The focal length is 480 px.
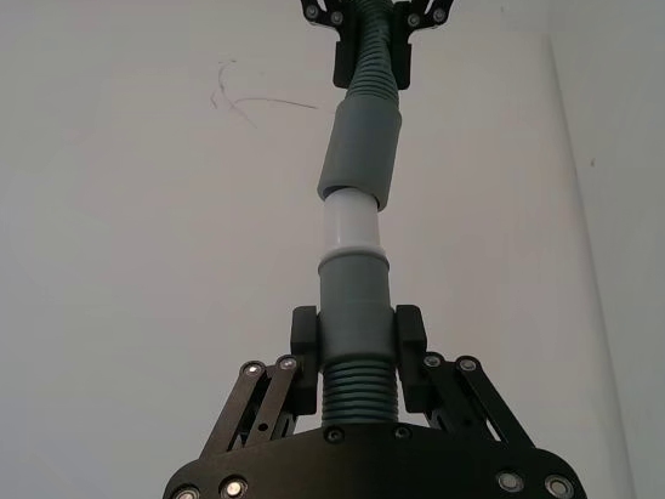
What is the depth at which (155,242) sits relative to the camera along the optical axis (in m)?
0.485

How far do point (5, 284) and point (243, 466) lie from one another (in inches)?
18.17

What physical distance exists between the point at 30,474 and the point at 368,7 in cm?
43.2

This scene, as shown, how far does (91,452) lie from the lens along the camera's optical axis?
1.300ft

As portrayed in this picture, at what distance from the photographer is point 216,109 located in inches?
22.06

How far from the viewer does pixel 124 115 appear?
1.816 feet

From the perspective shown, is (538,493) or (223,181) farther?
(223,181)

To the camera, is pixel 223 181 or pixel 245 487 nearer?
pixel 245 487

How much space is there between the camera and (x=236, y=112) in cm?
56.0

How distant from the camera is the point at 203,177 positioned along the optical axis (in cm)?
52.0

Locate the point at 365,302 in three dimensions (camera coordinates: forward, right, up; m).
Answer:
(0.153, 0.011, -0.017)

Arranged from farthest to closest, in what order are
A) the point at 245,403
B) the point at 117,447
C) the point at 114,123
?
the point at 114,123 → the point at 117,447 → the point at 245,403

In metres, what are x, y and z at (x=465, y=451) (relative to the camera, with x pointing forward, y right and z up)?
(0.106, 0.030, -0.046)

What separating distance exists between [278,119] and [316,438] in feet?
1.607

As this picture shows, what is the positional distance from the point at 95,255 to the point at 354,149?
39.0 cm

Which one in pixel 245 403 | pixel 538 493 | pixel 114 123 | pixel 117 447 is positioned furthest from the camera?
pixel 114 123

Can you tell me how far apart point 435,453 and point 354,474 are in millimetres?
19

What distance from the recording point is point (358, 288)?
15.5 centimetres

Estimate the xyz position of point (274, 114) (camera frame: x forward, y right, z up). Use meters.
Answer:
(0.560, -0.066, 0.156)

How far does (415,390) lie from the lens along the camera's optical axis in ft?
0.449

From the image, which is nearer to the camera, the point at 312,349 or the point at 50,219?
the point at 312,349

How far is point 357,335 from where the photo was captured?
0.147 metres

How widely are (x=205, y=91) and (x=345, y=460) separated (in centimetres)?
54.5
